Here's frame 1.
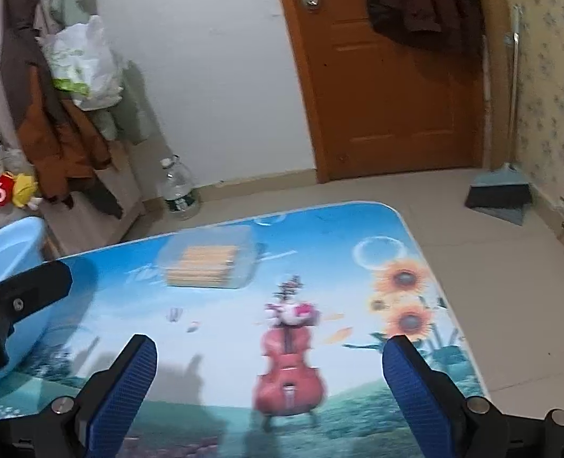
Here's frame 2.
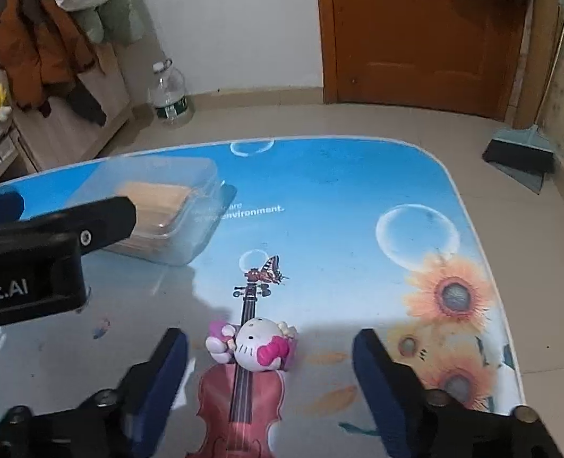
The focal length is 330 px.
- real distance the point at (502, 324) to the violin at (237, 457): 0.4 ft
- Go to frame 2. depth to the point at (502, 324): 0.4 ft
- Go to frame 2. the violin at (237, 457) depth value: 0.3 ft
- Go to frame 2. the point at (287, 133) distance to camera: 4.2 ft
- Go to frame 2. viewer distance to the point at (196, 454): 0.3 ft
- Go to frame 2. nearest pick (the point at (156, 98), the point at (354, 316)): The point at (354, 316)
